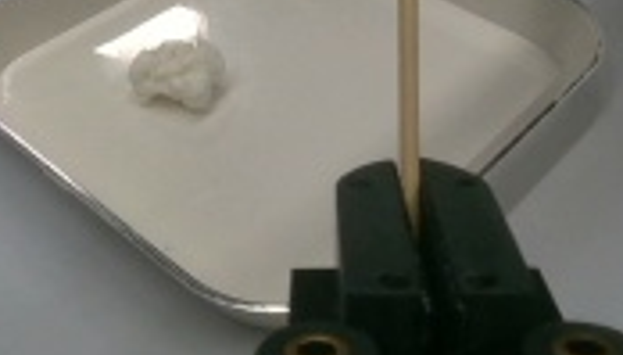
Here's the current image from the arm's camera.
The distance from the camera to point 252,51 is 25 cm.
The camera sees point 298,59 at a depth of 24 cm.
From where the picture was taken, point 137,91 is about 23 cm away.
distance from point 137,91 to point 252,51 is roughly 4 cm
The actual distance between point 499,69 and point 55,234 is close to 14 cm.
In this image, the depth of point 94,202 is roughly 18 cm.
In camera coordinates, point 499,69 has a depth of 24 cm.
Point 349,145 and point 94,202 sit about 7 cm from each other.
